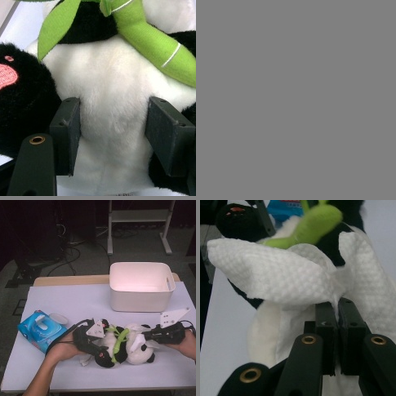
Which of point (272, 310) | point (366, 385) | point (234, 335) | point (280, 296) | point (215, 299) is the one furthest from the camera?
point (215, 299)

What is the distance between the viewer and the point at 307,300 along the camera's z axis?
0.095 meters

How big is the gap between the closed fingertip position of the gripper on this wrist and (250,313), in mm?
149

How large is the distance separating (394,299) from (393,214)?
350mm

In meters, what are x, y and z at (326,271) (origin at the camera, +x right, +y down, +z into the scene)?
(0.016, -0.015, 0.098)

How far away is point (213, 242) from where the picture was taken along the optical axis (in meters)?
0.100

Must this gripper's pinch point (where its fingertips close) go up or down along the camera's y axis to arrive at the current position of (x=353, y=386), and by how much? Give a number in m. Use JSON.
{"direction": "down", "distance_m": 0.035}

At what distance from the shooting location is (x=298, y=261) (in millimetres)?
92

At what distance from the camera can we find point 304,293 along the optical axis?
0.302ft

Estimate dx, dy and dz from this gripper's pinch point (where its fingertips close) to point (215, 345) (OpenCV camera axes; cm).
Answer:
(-11.3, 4.8, 10.1)

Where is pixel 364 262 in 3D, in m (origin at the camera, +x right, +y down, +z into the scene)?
(0.042, -0.022, 0.107)

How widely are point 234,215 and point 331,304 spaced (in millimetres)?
141

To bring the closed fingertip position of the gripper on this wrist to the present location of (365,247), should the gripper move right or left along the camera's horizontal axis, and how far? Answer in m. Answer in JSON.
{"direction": "right", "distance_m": 0.023}

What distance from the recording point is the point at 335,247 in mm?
128

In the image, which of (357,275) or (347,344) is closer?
(347,344)

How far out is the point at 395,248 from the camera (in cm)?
29.7

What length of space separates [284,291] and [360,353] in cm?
4.6

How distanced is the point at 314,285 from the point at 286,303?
18 mm

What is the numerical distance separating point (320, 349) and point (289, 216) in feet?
1.027

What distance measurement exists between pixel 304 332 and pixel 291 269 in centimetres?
3.3

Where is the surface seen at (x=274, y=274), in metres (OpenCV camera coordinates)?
(-0.011, -0.012, 0.090)

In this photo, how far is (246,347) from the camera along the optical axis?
20.7 cm

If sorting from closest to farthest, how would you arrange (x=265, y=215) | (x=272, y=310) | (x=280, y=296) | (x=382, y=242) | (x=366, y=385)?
(x=366, y=385), (x=280, y=296), (x=272, y=310), (x=265, y=215), (x=382, y=242)

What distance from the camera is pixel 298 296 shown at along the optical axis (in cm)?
9.2

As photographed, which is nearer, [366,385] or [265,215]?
[366,385]

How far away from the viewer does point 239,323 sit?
227mm

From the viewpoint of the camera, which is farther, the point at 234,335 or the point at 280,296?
the point at 234,335
